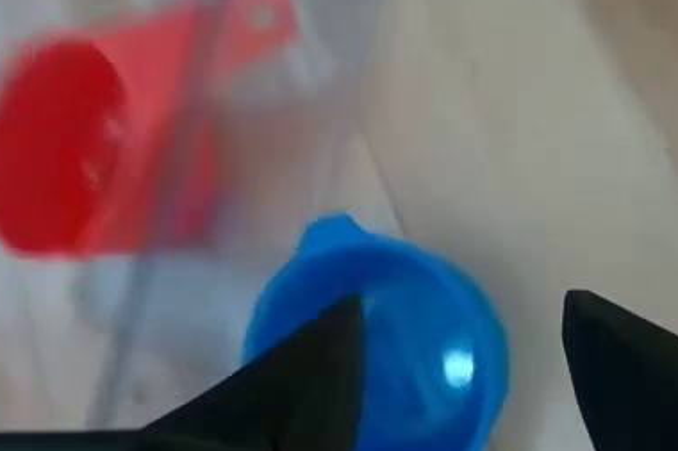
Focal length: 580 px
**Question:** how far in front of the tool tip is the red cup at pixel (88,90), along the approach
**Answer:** 14.4 cm

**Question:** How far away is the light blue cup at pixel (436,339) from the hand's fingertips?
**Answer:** 9.1 cm

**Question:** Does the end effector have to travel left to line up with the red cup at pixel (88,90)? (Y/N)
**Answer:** Y

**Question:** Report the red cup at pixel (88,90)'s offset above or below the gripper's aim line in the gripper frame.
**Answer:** 2.4 cm up

